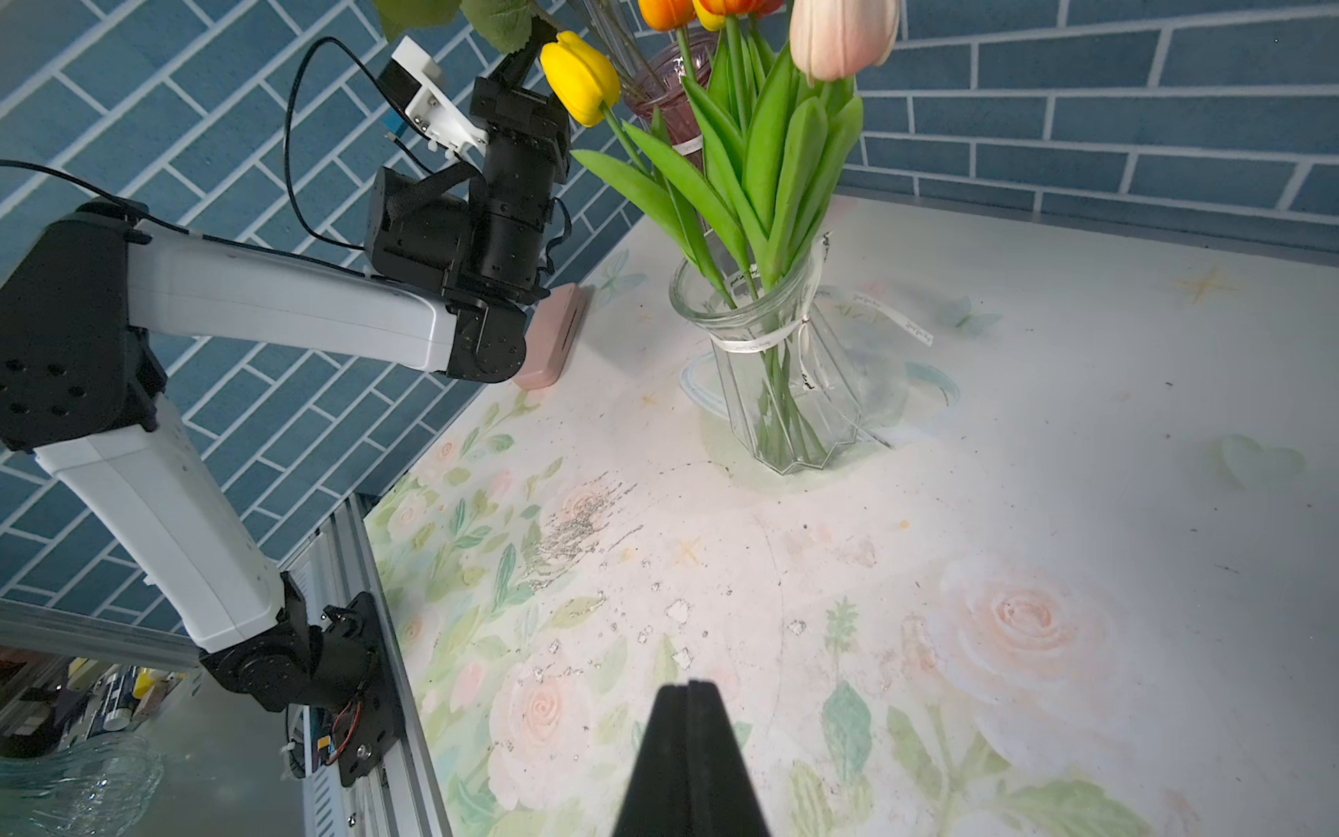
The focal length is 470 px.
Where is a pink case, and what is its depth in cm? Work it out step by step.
Position in the image: (551, 335)
Edges: (530, 389), (570, 284)
Size in the image = sqrt((570 - 530)^2 + (389 - 284)^2) = 112 px
True size ≈ 16.1 cm
Depth = focal length * true size / size in the image = 470 * 16.1 / 112 = 67.6 cm
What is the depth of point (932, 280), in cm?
45.2
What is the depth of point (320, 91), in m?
0.518
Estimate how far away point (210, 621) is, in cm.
38.4
